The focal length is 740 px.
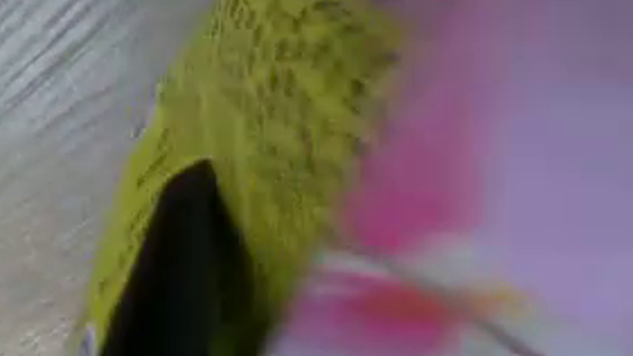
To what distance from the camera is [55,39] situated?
0.210 metres

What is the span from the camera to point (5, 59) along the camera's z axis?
0.701 feet

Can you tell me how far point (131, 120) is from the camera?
21.3cm

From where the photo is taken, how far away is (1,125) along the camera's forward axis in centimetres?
22.0

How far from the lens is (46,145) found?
220 mm

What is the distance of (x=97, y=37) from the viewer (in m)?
0.208
